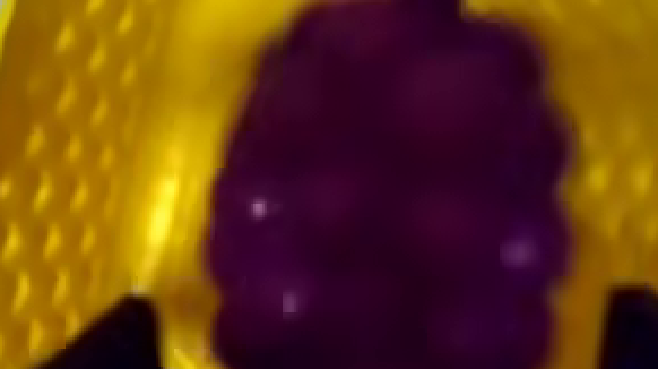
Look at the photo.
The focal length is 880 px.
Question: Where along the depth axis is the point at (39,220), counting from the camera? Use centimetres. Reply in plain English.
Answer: The distance from the camera to the point at (39,220) is 22.1 cm.

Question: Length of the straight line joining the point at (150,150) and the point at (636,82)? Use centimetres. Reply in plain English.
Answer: Taking depth into account, the point at (150,150) and the point at (636,82) are 15.1 cm apart.

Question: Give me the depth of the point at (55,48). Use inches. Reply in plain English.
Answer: Relative to the camera, the point at (55,48) sits at a depth of 8.2 in.

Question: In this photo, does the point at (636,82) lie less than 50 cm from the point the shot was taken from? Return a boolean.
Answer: true

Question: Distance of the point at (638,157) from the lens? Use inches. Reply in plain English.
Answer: Measured from the camera, the point at (638,157) is 8.9 in away.

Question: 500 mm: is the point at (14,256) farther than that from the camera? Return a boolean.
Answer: false

